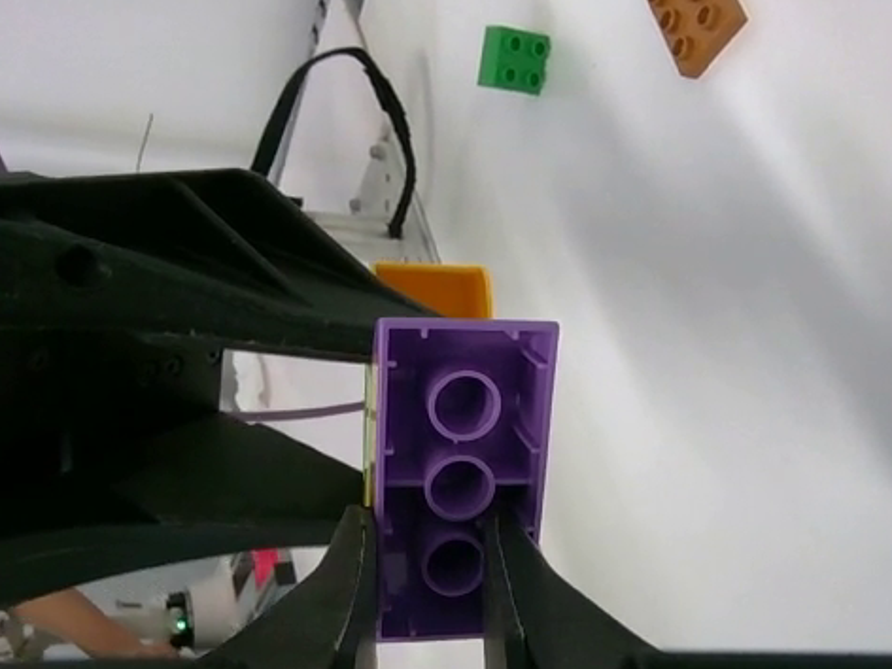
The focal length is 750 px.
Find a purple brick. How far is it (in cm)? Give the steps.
Pixel: (463, 397)
Edge pixels: (456, 638), (466, 322)
Size in the image = sqrt((466 - 456)**2 + (638 - 322)**2) = 316 px
Real size ~ 6.2 cm
Depth = focal length * real size / size in the image = 750 * 6.2 / 316 = 14.7 cm
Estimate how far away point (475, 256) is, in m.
0.498
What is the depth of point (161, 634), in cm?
111.7
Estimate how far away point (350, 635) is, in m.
0.084
